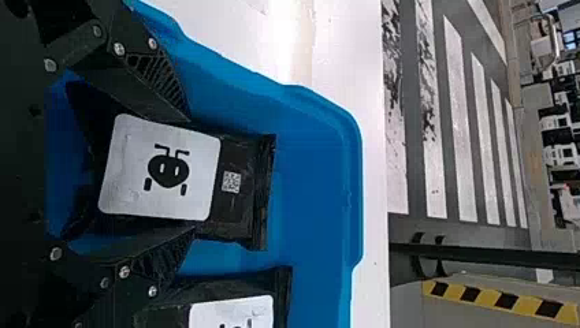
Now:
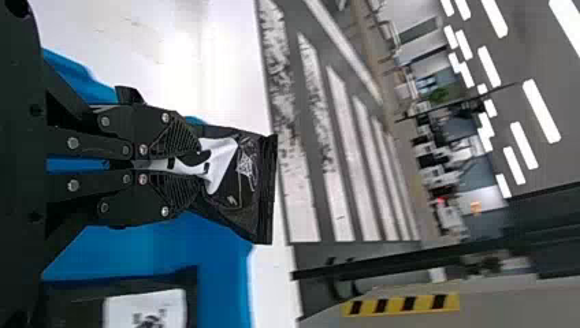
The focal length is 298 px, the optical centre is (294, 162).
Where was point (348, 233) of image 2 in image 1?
[441, 209]
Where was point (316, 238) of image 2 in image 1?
[406, 210]
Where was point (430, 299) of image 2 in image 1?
[536, 304]
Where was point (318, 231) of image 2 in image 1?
[408, 203]
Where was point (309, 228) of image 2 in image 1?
[401, 200]
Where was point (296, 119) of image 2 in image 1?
[398, 79]
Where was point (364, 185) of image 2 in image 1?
[469, 158]
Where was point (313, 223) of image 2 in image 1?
[406, 194]
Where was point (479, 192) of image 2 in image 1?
out of view
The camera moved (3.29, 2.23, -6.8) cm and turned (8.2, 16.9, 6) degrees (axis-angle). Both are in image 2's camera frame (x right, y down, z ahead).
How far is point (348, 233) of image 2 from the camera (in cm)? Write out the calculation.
Same point in image 1: (441, 209)
Lens distortion: small
Without the rotation = (441, 209) rotated by (-8.2, -16.9, -6) degrees = (351, 237)
Parallax in y = 237 - 233 = 4 px, too small to triangulate
Depth ≈ 278.6 cm
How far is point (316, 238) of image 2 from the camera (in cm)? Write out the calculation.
Same point in image 1: (406, 210)
Lens distortion: small
Without the rotation = (406, 210) rotated by (-8.2, -16.9, -6) degrees = (321, 243)
Parallax in x = 321 - 316 = 5 px, too small to triangulate
Depth ≈ 222.3 cm
